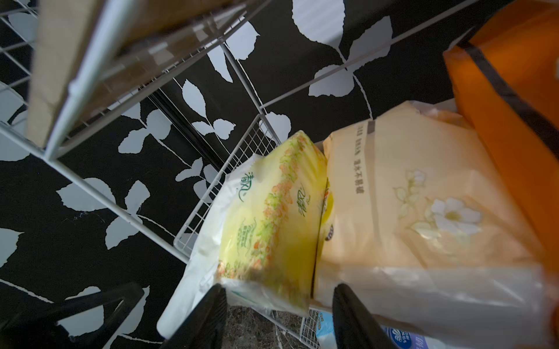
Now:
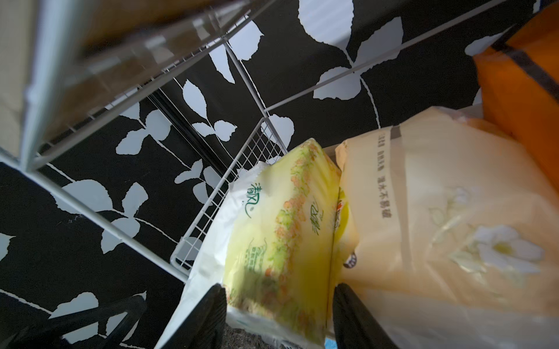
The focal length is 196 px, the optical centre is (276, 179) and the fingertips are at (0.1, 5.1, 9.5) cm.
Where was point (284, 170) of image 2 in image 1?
[274, 159]
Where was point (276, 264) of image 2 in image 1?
[263, 238]
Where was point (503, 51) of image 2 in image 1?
[466, 49]
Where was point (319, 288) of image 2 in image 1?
[304, 261]
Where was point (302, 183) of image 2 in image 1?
[290, 170]
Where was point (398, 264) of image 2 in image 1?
[371, 237]
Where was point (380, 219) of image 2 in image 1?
[354, 195]
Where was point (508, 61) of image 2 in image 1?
[467, 57]
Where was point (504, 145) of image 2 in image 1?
[458, 132]
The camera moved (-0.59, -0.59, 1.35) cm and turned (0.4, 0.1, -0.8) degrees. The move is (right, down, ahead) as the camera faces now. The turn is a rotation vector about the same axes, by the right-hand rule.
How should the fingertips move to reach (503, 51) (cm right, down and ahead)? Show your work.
Same point in image 1: (466, 49)
Lens distortion: small
Without the rotation = (466, 49) rotated by (-0.4, -0.1, 0.8) degrees = (466, 54)
Disparity in x = 466 - 503 = -37 px
Pixels from centre = 466 - 276 = 190 px
Depth = (focal length × move right - pixels from centre × move ahead) / disparity = (196 × (-0.59) - 190 × 1.35) / (-37) = (-115.64 - 256.5) / (-37) = -372.14 / (-37) = 10.1 cm
Right of the camera ≈ 11.7 cm
Down from the camera ≈ -6.2 cm
From the fingertips = (right, down, depth) - fingertips = (11.7, -6.2, 10.1) - (0.1, 5.1, 9.5) = (11.6, -11.3, 0.6) cm
Between the fingers? no
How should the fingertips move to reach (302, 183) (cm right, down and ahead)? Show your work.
Same point in image 1: (290, 170)
Lens distortion: small, but non-square pixels can throw off triangulation
Estimated depth ≈ 12.7 cm
Right of the camera = (x - centre x) × depth / focal length = (302 - 276) × 12.7 / 196 = 1.7 cm
Down from the camera = (y - centre y) × depth / focal length = (183 - 179) × 12.7 / 196 = 0.3 cm
From the fingertips = (right, down, depth) - fingertips = (1.7, 0.3, 12.7) - (0.1, 5.1, 9.5) = (1.6, -4.8, 3.2) cm
Between the fingers? no
